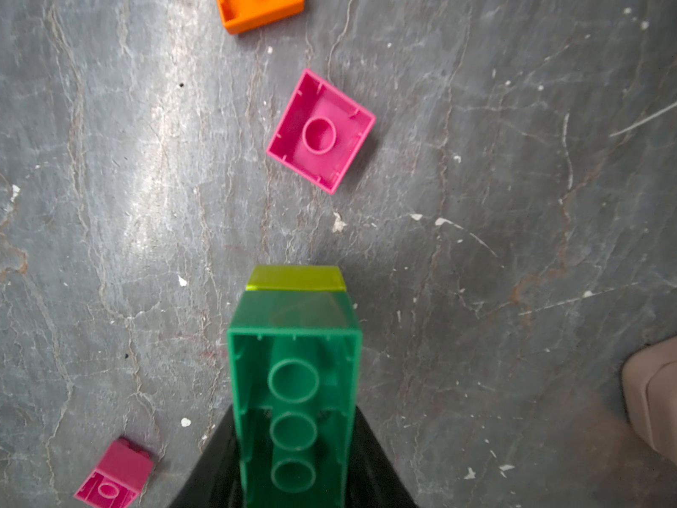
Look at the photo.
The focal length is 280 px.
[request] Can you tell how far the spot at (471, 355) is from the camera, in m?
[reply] 0.182 meters
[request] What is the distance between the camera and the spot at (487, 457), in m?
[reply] 0.212 meters
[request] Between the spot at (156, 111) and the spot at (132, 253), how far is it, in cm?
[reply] 6.9 centimeters
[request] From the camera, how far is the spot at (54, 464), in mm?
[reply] 181 millimeters
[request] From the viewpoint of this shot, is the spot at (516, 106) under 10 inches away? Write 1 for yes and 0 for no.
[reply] 1
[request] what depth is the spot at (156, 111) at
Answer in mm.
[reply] 119 millimeters
